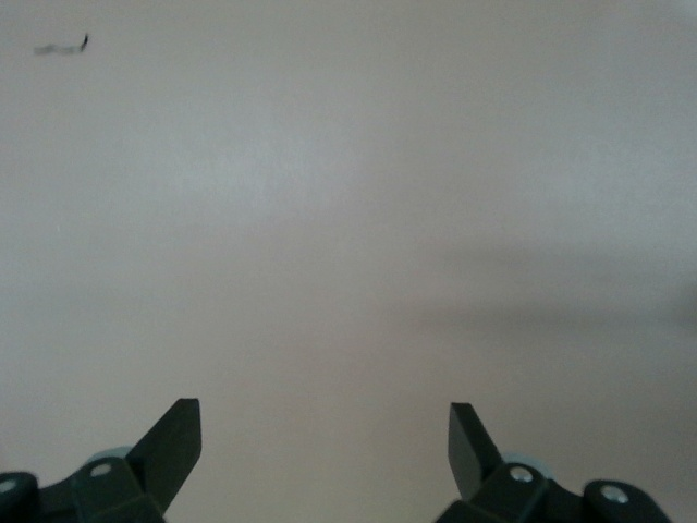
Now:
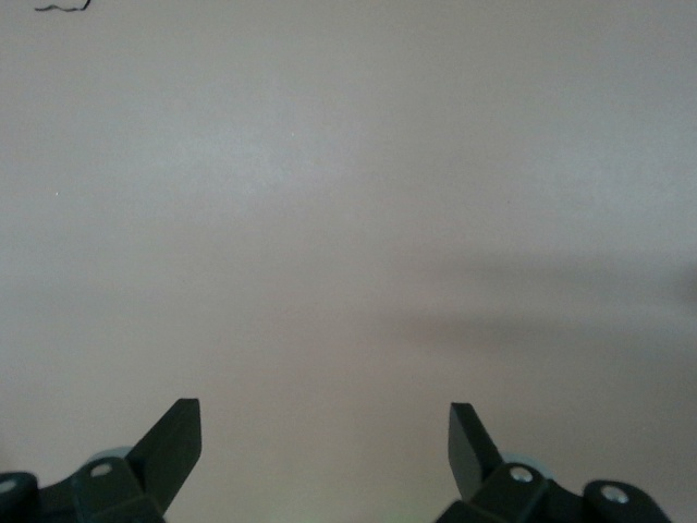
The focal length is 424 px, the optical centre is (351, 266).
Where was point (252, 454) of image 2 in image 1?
[255, 481]
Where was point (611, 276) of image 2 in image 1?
[608, 299]
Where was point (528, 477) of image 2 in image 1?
on the gripper
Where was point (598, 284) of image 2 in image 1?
[595, 308]
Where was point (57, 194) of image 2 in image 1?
[59, 229]
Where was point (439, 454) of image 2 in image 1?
[440, 479]
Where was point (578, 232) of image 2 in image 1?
[573, 256]
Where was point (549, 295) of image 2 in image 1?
[546, 319]
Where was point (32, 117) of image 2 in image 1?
[33, 155]
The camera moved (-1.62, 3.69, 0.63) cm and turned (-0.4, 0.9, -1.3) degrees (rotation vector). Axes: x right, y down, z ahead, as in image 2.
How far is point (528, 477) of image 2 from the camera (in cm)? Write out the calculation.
Match in image 1: it moves with the camera, so can't triangulate
Depth: about 10.3 cm
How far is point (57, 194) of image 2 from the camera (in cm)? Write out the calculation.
Match in image 1: (59, 229)
Lens distortion: small
Corrected for the turn = (59, 229) rotated by (0.4, -0.9, 1.3) degrees = (50, 219)
Parallax in y = 219 - 194 = 25 px
Pixels from centre = 219 - 266 = -47 px
Depth = (focal length * move down - pixels from centre * move ahead) / parallax = (424 * 3.69 - (-47) * 0.63) / 25 = (1564.56 - (-29.61)) / 25 = 1594.17 / 25 = 63.8 cm
